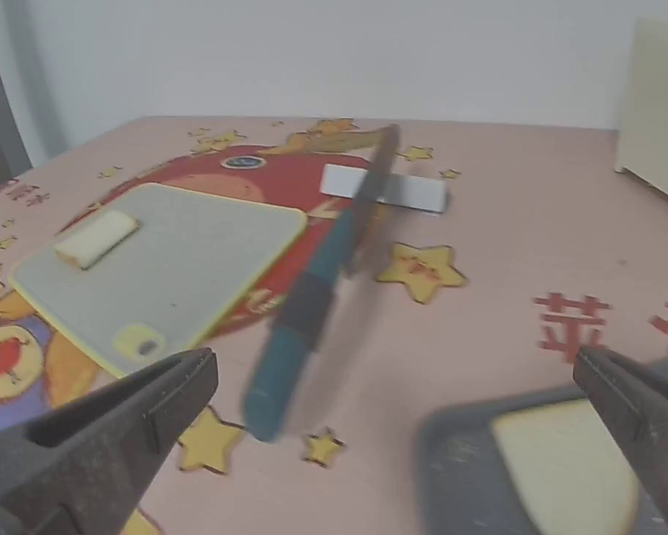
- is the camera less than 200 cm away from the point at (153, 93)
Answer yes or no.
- Yes.
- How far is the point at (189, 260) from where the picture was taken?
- 31.7 cm.
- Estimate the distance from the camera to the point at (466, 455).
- 16.6 cm.
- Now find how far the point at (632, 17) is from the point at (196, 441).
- 56.3 cm.
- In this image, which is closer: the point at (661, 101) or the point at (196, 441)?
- The point at (196, 441).
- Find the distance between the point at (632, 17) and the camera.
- 29.0 cm.
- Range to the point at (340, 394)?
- 20.6 cm.
